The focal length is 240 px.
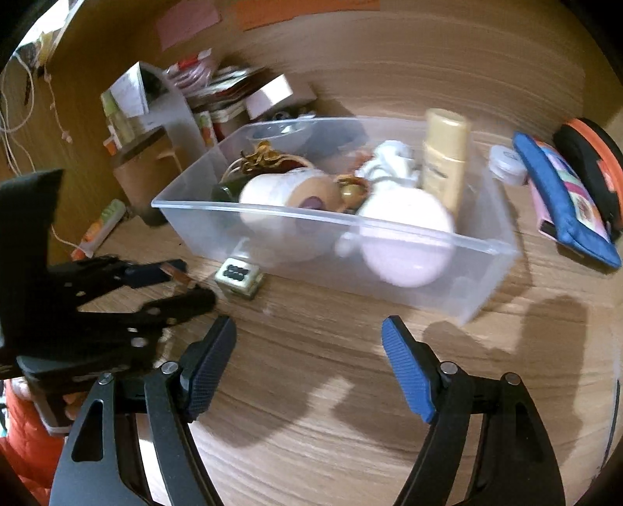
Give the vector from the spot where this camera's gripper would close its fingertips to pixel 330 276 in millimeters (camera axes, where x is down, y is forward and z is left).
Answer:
(-24, 36, -15)

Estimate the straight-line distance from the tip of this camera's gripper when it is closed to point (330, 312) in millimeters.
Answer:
41

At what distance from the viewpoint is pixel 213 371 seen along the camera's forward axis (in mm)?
80

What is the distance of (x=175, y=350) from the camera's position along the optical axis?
16.2cm

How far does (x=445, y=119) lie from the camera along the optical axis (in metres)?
0.110

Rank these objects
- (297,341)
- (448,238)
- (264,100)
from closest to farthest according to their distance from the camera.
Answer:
1. (448,238)
2. (297,341)
3. (264,100)

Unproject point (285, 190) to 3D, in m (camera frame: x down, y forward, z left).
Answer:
(-0.044, 0.151, 0.015)

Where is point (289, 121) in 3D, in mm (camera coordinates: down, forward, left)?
(-154, 238, 20)

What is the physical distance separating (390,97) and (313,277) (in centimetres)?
27.8

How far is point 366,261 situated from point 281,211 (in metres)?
0.056

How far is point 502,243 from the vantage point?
0.278ft

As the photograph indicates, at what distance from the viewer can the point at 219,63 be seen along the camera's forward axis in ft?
0.822

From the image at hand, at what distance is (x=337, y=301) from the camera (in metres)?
0.172

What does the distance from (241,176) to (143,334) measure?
17.3 centimetres

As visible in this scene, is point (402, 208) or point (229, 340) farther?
point (402, 208)

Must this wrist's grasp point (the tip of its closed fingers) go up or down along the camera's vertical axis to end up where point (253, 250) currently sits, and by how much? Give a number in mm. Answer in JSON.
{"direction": "up", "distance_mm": 43}

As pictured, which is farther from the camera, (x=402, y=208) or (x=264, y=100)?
(x=264, y=100)

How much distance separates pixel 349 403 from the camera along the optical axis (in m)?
0.123

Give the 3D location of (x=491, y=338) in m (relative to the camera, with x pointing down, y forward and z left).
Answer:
(0.056, 0.126, -0.130)

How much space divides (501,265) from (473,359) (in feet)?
0.240

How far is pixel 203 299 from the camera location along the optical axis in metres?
0.156

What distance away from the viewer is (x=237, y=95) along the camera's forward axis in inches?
9.92

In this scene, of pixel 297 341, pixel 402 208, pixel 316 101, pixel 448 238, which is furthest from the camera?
pixel 316 101

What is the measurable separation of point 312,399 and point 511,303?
6.54 inches

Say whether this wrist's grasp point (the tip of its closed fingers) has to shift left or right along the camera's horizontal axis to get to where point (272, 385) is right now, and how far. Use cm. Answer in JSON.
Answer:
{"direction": "left", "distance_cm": 2.4}

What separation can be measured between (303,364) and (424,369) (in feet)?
0.300

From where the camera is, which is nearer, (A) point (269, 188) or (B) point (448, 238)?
(B) point (448, 238)
